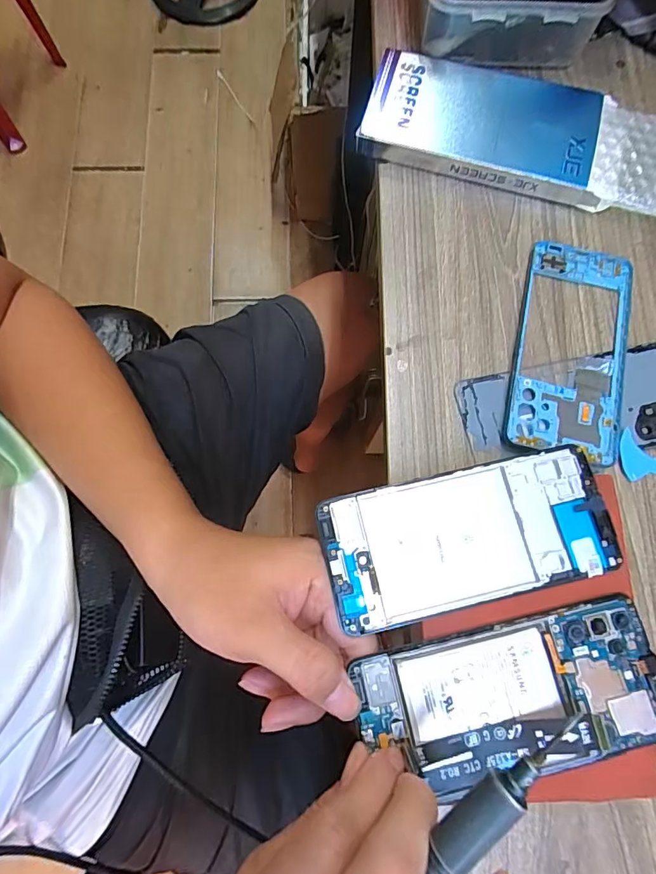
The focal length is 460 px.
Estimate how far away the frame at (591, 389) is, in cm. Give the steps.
Endpoints: (582, 248), (557, 447)
Real size ≈ 13.8 cm
Size in the image = √((582 - 557)² + (447 - 248)²) = 201 px
Depth = focal length × real size / size in the image = 460 × 13.8 / 201 = 31.6 cm
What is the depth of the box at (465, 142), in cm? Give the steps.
Endpoints: (368, 97), (594, 151)
Real size ≈ 17.6 cm
Size in the image = √((594 - 368)² + (151 - 97)²) = 232 px
Depth = focal length × real size / size in the image = 460 × 17.6 / 232 = 34.9 cm
